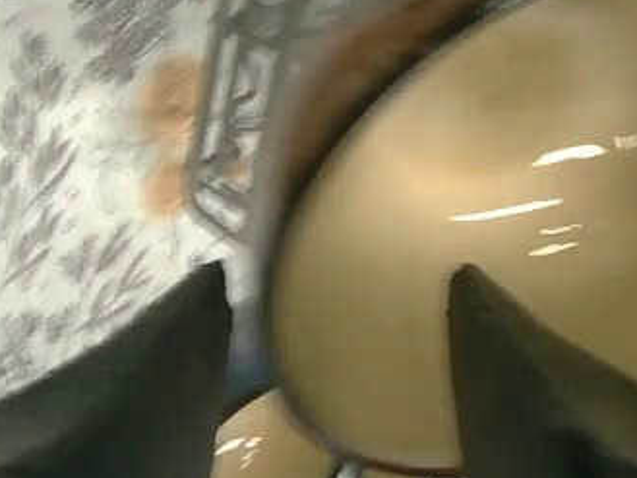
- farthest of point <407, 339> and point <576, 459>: point <407, 339>
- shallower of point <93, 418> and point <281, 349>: point <93, 418>
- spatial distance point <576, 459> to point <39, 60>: 29 centimeters
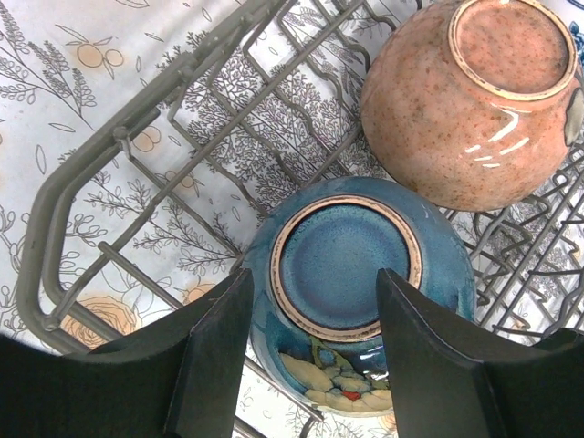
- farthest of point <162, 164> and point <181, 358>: point <162, 164>
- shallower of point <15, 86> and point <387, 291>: point <387, 291>
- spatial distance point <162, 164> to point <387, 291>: 15 centimeters
